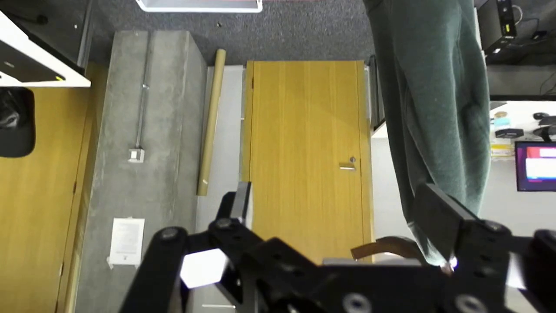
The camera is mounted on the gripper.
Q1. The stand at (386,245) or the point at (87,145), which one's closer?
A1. The stand at (386,245).

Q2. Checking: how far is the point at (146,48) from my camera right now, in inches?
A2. About 89.3 inches.

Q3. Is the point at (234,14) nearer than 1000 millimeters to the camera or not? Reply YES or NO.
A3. NO.

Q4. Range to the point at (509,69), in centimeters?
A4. About 267.4 centimeters.

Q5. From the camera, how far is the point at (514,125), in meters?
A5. About 2.077 meters.

